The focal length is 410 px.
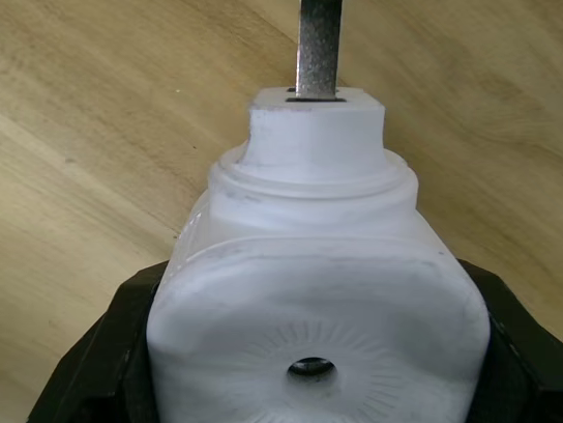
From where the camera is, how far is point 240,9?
9.7cm

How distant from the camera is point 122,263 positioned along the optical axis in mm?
108

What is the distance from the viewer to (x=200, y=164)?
10.4cm

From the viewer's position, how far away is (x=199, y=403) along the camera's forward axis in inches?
2.63

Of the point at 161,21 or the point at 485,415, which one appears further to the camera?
the point at 161,21

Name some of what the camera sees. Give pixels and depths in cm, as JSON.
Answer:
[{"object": "white heater", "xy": [316, 318], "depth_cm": 6.2}, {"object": "metal prong", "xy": [320, 35], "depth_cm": 6.8}]

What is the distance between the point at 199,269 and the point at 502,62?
8.9 centimetres

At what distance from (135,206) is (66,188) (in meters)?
0.019

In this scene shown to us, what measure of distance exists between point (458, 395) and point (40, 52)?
0.117 metres

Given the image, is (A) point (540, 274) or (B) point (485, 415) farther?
(A) point (540, 274)

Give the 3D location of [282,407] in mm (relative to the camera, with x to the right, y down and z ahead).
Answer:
(0, 35, 70)

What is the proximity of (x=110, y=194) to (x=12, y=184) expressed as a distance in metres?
0.026

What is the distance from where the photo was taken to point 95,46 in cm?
9.7

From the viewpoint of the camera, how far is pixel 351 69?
100 mm

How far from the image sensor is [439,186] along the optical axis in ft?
0.350

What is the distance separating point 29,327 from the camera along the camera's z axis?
0.111 meters

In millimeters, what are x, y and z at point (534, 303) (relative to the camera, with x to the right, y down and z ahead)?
(71, 26, 113)

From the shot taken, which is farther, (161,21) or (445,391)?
(161,21)
